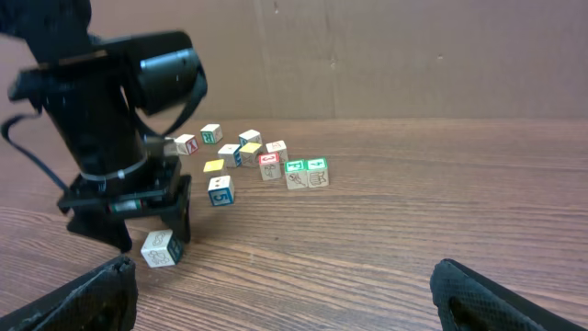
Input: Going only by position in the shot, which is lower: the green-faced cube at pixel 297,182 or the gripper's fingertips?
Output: In the shot, the gripper's fingertips appear lower than the green-faced cube at pixel 297,182.
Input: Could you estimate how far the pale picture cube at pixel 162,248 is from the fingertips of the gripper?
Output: From the fingertips, the distance to the pale picture cube at pixel 162,248 comes to 10.9 inches.
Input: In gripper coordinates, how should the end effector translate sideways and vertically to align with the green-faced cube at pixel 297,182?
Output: To center the green-faced cube at pixel 297,182 on the tool axis, the gripper moves 0.2 inches right and 5.2 inches down.
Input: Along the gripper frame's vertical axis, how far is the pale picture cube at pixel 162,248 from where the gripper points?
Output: For the arm to point straight at the pale picture cube at pixel 162,248, its up/down shift in the end effector's frame is 5.8 inches down.
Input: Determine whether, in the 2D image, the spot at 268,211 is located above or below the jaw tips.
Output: The spot at 268,211 appears above the jaw tips in the 2D image.
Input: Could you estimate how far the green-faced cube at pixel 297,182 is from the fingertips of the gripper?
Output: From the fingertips, the distance to the green-faced cube at pixel 297,182 comes to 13.3 inches.
